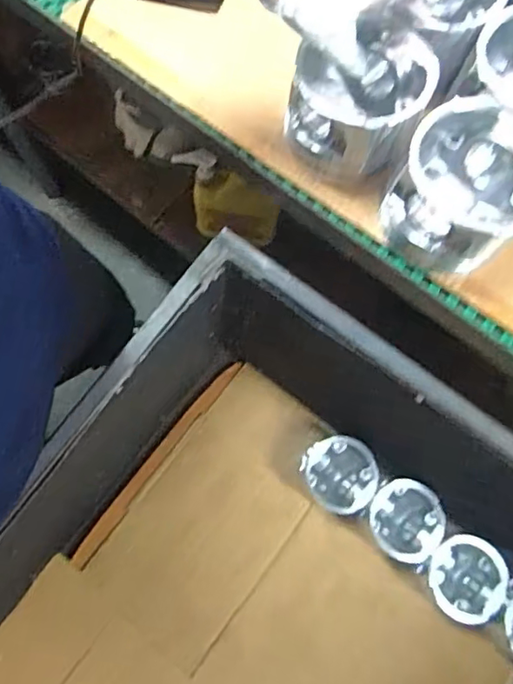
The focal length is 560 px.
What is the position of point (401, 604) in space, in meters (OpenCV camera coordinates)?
(0.258, 0.474, 1.134)

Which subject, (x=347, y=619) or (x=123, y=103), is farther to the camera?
(x=347, y=619)

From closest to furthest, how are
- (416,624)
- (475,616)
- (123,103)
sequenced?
(123,103) → (475,616) → (416,624)

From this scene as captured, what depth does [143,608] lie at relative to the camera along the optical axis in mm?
1033

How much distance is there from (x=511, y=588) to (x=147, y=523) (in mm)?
615

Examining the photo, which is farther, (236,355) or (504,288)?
(236,355)

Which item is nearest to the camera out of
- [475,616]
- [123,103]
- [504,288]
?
[504,288]

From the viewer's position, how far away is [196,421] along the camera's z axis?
1084mm

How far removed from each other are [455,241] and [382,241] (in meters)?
0.07

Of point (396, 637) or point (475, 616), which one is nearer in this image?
point (475, 616)

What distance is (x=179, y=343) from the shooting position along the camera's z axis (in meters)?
1.10

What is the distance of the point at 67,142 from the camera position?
104.8 centimetres

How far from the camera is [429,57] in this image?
0.45 metres

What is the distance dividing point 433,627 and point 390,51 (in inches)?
39.46

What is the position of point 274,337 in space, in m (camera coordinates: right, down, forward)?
(0.029, -0.015, 1.105)

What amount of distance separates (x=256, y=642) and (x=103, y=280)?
29.32 inches

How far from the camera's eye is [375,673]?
3.744 ft

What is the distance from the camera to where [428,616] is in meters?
1.11

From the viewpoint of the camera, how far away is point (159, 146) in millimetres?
898

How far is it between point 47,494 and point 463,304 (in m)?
0.78

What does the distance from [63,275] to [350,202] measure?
0.55m

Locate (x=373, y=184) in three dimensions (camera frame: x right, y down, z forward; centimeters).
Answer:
(10.8, -15.1, 52.6)

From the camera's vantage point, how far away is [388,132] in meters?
0.44
